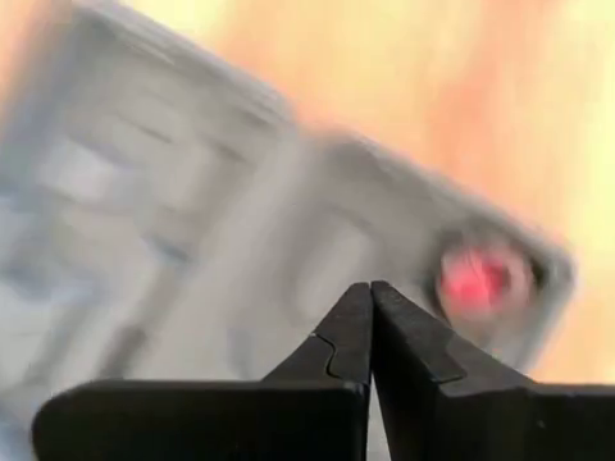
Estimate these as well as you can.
What's the z-distance of the spot at pixel <390, 332> from the camera?
Approx. 0.080 metres.
Depth-wise, which is further back, the spot at pixel <393, 333> or the spot at pixel <456, 168>?
The spot at pixel <456, 168>.
dist the spot at pixel <393, 333> to the spot at pixel <8, 95>?
Approx. 0.227 metres.
How far is it from the spot at pixel <247, 305> over to the spot at pixel <390, 332>?
Approx. 0.126 metres.
Depth reading at the spot at pixel <206, 155>?
Approx. 0.199 metres.
How far is the spot at pixel <247, 305> from me, looking through this camera?
Approx. 0.196 metres.
From this vantage point, how far off is the spot at pixel <139, 261>?
Approx. 0.201 metres.
What's the range from the camera to the spot at pixel <8, 95>?
Approx. 0.209 metres.
